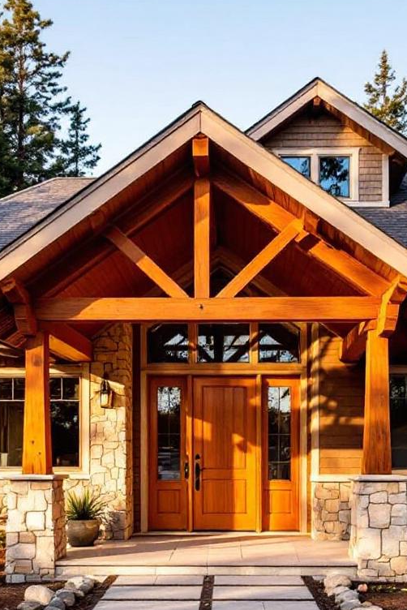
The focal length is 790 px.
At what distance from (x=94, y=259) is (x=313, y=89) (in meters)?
5.58

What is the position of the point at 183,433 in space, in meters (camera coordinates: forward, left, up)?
(10.86, 0.28, -1.77)

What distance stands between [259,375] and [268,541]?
7.23 ft

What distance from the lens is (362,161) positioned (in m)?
12.6

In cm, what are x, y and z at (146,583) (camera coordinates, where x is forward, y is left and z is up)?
(797, 58, -282)

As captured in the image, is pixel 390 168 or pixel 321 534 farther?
pixel 390 168

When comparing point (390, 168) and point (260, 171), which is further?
point (390, 168)

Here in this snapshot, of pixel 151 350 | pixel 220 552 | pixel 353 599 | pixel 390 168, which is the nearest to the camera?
pixel 353 599

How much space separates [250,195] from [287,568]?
3.94 m

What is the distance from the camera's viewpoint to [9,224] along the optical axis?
547 inches

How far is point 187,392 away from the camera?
1091cm

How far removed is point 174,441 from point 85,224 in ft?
14.0

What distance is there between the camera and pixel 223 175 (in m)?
8.10

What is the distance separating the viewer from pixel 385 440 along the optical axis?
26.5 feet

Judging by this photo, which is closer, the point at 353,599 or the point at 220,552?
the point at 353,599

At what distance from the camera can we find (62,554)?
28.0ft

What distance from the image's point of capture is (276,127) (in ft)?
40.3

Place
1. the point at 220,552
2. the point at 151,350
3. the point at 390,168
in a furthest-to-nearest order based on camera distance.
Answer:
the point at 390,168, the point at 151,350, the point at 220,552

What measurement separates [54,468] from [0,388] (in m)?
1.35

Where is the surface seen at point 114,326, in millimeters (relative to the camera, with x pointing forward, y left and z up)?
(10506, 1189, -286)

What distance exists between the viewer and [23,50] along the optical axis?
31282mm

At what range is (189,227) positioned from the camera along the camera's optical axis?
386 inches

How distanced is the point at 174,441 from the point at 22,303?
3900 millimetres
